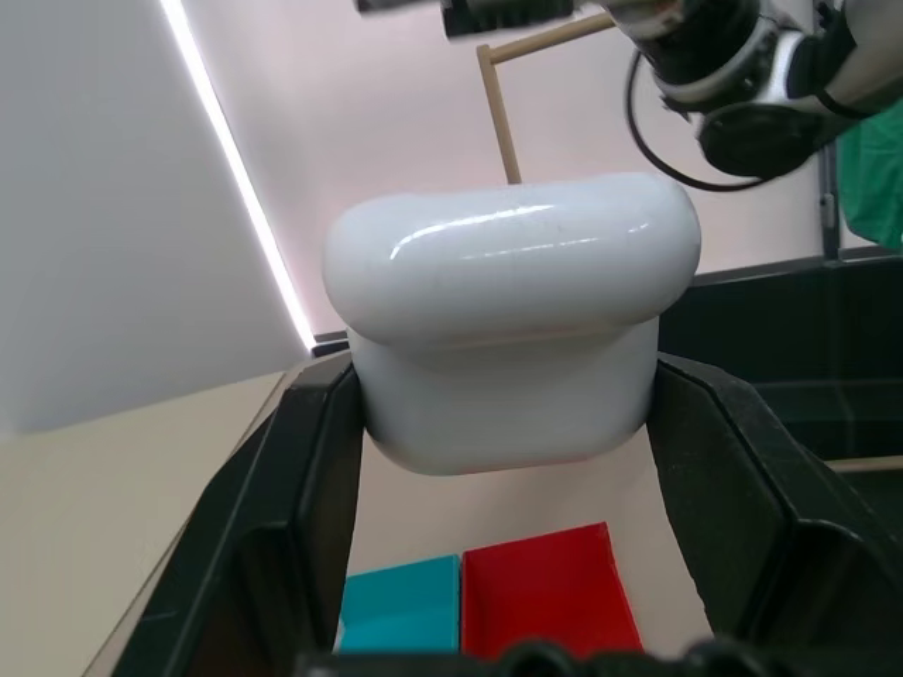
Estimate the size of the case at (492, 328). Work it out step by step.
Real span ~ 4.4 cm
Endpoints: (350, 342), (660, 312)
Apparent span = sqrt((660 - 350)**2 + (342 - 312)**2) = 311 px
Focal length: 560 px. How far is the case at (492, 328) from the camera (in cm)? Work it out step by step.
Depth = focal length * real span / apparent span = 560 * 4.4 / 311 = 7.9 cm
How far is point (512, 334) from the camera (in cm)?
7.5
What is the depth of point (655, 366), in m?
0.089
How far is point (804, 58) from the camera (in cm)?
27.3
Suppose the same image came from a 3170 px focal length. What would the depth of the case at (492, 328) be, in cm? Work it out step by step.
Depth = focal length * real span / apparent span = 3170 * 4.4 / 311 = 44.8 cm
